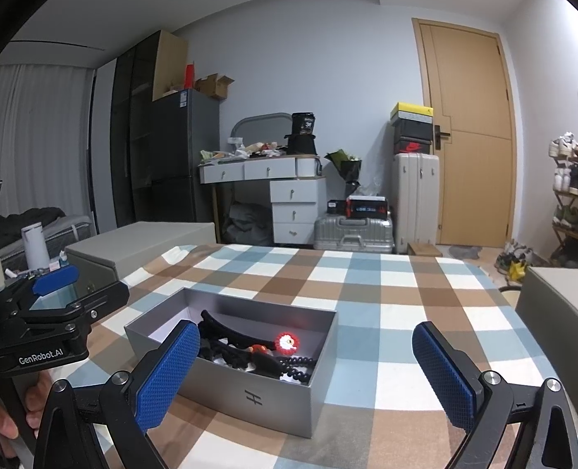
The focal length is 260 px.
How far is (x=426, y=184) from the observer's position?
4.691 feet

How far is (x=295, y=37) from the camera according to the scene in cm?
185.7

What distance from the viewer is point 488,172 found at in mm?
1654

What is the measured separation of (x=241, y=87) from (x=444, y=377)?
2.592 metres

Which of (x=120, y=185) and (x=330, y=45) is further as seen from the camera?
(x=120, y=185)

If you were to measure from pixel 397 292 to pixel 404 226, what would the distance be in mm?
1302

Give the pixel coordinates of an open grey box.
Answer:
[259, 395]

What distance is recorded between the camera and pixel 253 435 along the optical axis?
0.150 m

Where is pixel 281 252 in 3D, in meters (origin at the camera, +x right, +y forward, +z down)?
(-0.018, 0.595, 0.042)

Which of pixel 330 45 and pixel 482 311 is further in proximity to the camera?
pixel 330 45

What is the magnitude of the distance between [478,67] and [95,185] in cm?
425.5

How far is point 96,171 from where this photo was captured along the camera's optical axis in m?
2.391

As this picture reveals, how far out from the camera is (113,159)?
7.509 ft

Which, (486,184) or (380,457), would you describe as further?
(486,184)

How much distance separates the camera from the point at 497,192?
1.661 m

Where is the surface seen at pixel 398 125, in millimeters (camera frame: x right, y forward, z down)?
(767, 1590, -794)

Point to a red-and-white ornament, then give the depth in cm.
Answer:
(287, 342), 22.3 cm

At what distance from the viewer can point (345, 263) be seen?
19.97 inches

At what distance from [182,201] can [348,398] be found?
83.68 inches

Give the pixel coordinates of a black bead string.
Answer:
(293, 372)
